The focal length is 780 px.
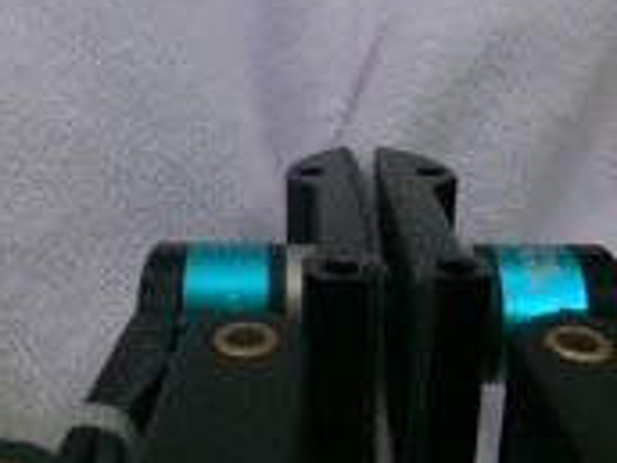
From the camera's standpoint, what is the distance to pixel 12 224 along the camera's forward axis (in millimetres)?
94

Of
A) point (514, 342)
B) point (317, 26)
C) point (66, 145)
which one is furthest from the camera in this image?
point (317, 26)

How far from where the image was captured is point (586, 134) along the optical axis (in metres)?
0.13

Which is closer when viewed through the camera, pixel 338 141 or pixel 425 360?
pixel 425 360

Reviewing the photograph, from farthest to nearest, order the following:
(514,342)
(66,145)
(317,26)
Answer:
(317,26), (66,145), (514,342)

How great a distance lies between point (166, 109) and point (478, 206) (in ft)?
0.15

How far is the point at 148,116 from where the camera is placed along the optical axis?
4.10 inches

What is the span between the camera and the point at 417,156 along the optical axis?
0.332ft

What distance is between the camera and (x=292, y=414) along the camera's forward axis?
6.3 cm

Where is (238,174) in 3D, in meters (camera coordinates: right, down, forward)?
(-0.009, -0.008, 0.105)

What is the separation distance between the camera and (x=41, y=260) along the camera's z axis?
0.09 m

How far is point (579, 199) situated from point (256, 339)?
66 millimetres

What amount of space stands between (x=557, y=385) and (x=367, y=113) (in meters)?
0.06

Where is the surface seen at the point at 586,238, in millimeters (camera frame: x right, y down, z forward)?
(41, 1, 116)

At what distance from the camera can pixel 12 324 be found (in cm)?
9.1

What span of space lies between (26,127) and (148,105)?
0.054 feet

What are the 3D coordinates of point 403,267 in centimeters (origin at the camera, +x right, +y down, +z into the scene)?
(1.0, 0.4, 8.4)

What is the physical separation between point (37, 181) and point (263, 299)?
1.37 inches

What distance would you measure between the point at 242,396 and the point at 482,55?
7.3 centimetres

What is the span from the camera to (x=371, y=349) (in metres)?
0.08

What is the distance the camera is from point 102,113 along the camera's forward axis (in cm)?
10.2

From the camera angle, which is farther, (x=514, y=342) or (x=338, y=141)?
(x=338, y=141)

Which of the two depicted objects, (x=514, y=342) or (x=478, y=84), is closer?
(x=514, y=342)
